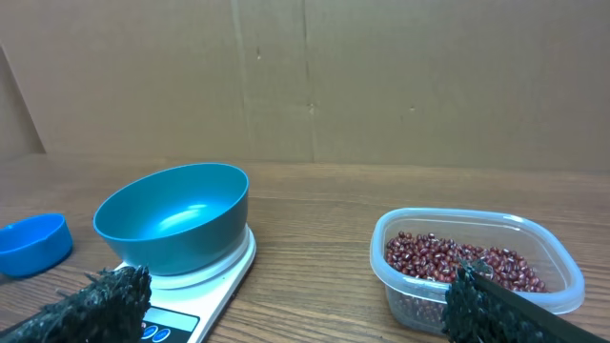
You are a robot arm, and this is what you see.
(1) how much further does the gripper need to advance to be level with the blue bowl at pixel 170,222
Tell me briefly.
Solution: The axial distance from the jaws to the blue bowl at pixel 170,222 is 27.1 centimetres.
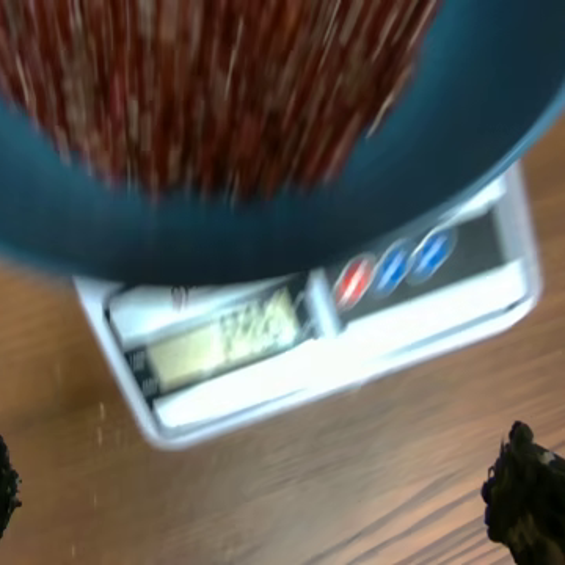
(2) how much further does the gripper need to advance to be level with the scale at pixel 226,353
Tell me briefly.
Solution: The axial distance from the jaws to the scale at pixel 226,353 is 8.0 centimetres.
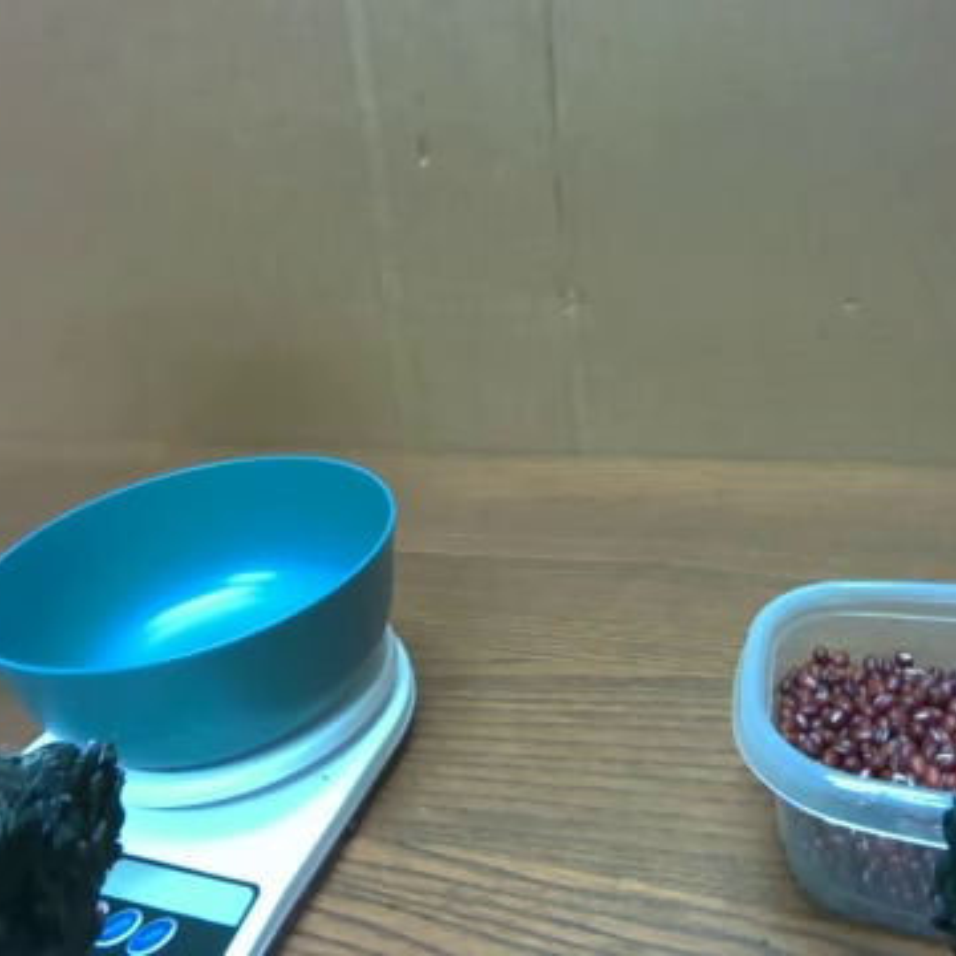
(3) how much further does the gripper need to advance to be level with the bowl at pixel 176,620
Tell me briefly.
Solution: The axial distance from the jaws to the bowl at pixel 176,620 is 26.8 centimetres.
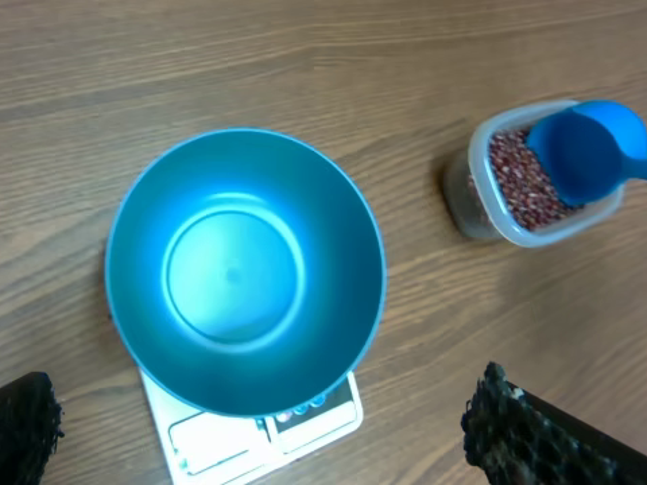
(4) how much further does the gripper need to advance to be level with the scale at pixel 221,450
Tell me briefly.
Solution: The axial distance from the jaws to the scale at pixel 221,450 is 14.4 centimetres.
